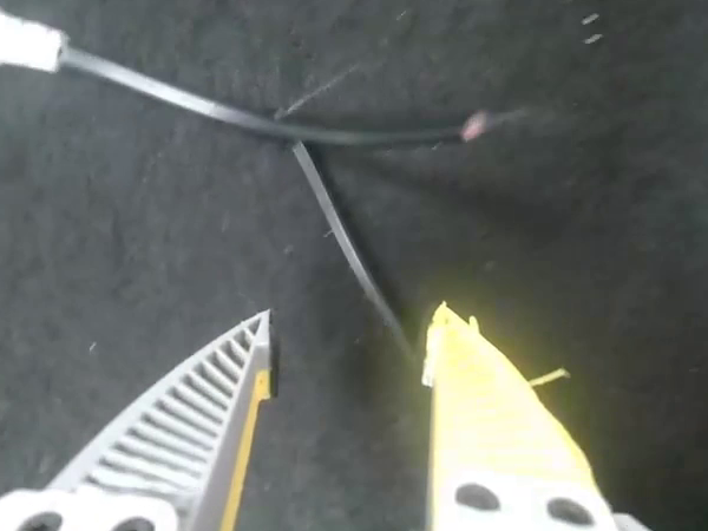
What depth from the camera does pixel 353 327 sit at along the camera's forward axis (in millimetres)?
149

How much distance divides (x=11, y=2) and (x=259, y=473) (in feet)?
0.54

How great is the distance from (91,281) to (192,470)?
3.73 inches

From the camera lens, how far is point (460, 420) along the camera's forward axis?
92mm

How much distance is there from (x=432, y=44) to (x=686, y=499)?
138mm

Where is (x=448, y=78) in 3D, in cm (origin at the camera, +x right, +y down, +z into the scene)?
(2.7, -5.3, 15.2)

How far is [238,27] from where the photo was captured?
15.8 cm

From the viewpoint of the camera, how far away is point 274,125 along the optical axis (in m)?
0.15

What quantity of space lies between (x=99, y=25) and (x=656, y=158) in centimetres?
16.6

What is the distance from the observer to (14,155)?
0.528ft

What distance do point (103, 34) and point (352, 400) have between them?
0.13m

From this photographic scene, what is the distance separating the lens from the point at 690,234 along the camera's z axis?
14.4 cm

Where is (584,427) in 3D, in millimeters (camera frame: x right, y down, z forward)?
(60, 42, 144)

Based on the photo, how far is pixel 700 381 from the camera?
142mm

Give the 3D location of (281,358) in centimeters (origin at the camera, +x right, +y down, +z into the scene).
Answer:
(-2.0, 2.6, 15.0)

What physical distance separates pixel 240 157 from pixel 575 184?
3.69 inches

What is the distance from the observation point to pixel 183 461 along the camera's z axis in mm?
84

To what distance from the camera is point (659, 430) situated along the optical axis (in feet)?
0.47
